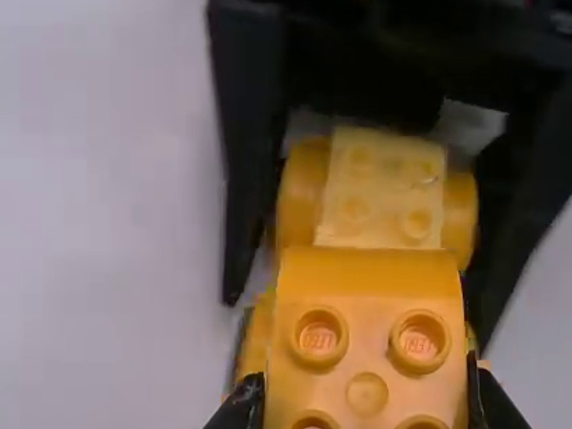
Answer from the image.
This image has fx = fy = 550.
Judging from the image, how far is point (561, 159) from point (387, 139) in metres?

About 0.05 m.

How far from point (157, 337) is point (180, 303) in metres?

0.01 m or so.

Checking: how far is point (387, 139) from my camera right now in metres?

Estimated at 0.15 m.

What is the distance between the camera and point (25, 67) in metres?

About 0.21 m.

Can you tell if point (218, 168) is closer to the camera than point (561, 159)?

no

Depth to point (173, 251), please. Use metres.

0.18 m or so.

